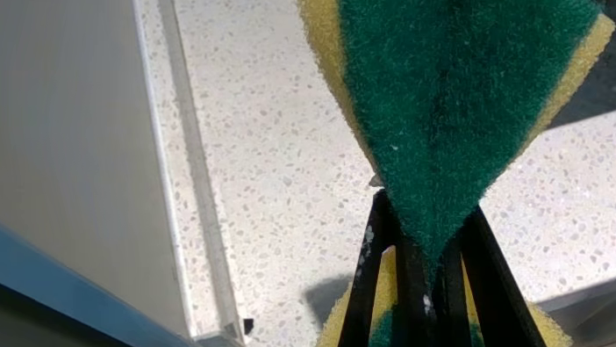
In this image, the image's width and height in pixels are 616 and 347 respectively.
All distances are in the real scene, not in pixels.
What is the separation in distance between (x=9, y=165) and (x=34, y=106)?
34 millimetres

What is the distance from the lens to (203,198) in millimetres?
315

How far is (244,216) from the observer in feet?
1.119

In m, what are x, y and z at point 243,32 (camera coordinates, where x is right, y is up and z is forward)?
(-0.042, 0.096, 0.410)

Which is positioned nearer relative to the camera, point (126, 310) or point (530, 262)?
point (126, 310)

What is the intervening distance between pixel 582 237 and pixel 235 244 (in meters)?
0.198

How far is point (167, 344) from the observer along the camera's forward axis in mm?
250

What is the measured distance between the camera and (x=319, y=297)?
12.25 inches

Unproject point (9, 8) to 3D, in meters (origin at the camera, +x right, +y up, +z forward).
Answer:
(-0.091, 0.050, 0.193)

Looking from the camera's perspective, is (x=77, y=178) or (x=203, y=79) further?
(x=203, y=79)

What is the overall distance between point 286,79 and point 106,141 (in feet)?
0.548

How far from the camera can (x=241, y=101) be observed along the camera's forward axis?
15.02 inches

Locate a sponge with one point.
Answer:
(451, 68)

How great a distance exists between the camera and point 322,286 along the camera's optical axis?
31.5 cm

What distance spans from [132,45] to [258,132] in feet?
0.282

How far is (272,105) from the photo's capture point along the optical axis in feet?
1.239

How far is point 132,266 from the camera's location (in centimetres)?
22.5
